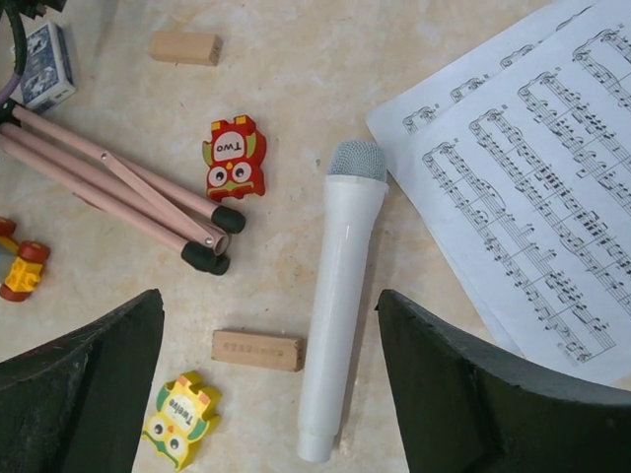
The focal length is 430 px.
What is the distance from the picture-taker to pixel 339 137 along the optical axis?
0.358m

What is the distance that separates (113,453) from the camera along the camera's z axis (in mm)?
99

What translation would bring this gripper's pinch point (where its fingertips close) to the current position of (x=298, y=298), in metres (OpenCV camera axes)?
(0.001, 0.029, 0.200)

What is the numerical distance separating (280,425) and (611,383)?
0.228 meters

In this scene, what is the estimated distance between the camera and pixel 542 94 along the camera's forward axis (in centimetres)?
31.6

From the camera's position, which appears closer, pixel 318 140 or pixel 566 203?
pixel 566 203

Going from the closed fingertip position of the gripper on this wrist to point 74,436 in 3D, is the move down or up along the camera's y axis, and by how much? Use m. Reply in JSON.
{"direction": "down", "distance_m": 0.017}

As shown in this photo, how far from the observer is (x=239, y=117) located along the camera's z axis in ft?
1.201

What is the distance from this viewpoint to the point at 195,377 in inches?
14.03

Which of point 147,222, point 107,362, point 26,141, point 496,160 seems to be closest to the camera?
point 107,362

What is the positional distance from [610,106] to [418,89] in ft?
0.422

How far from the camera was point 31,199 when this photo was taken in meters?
0.451

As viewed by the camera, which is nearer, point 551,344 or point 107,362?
point 107,362

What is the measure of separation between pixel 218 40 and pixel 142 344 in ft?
1.160

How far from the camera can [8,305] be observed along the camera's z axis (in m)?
0.440

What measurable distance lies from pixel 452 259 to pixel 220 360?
19.8 centimetres

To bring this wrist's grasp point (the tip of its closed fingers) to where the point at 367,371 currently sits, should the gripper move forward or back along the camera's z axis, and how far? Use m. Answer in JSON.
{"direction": "forward", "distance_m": 0.177}

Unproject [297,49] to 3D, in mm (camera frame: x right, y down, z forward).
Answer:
(-17, -167, 381)

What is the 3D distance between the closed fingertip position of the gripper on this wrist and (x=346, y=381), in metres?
0.190

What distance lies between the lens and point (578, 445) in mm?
55

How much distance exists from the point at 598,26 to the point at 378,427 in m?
0.326

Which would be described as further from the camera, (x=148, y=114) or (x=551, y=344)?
(x=148, y=114)

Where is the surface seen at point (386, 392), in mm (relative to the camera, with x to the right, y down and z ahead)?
(52, 116, 318)

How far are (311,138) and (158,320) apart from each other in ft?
0.852

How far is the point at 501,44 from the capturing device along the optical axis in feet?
1.084

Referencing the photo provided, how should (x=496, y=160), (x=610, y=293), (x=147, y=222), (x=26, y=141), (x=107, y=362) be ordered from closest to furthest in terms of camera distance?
(x=107, y=362)
(x=610, y=293)
(x=496, y=160)
(x=147, y=222)
(x=26, y=141)

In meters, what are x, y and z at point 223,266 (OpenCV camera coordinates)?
(-0.079, 0.026, 0.358)
